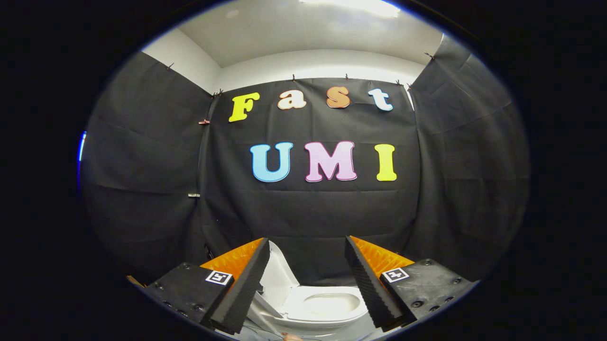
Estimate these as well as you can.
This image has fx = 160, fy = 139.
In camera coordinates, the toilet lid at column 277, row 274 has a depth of 597 mm.
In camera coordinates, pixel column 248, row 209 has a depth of 1024 mm.
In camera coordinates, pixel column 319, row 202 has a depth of 1034 mm.
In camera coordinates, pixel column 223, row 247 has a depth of 992 mm.
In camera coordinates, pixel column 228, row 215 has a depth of 1039 mm.
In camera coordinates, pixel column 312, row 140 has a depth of 1162 mm.
